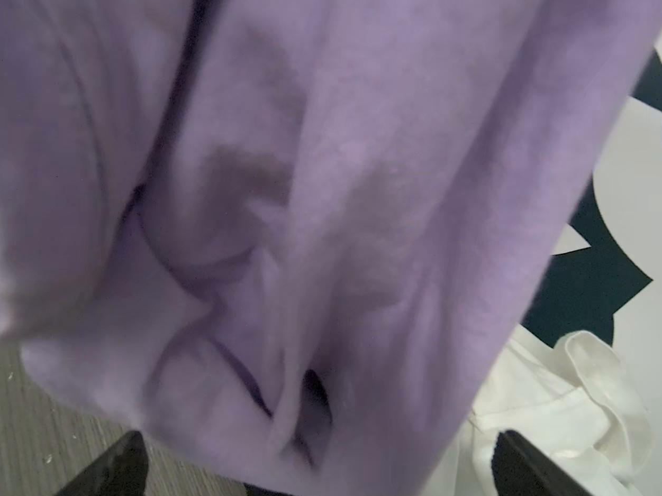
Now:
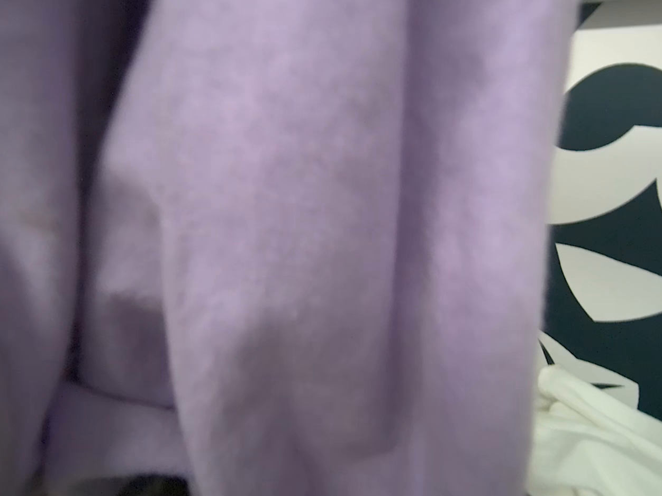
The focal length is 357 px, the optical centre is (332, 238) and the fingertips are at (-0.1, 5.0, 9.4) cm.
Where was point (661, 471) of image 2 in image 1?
[529, 365]
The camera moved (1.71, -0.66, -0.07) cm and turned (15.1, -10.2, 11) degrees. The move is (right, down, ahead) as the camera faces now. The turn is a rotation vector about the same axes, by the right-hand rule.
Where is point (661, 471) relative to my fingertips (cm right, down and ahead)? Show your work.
In image 1: (529, 365)
Lens distortion: small, but non-square pixels can throw off triangulation
Estimated depth ≈ 18.8 cm
Right of the camera ≈ 17.5 cm
Down from the camera ≈ 11.5 cm
Offset = (right, down, depth) - fingertips = (17.5, 11.5, 18.8) - (-0.1, 5.0, 9.4) = (17.6, 6.5, 9.4) cm
Between the fingers? no
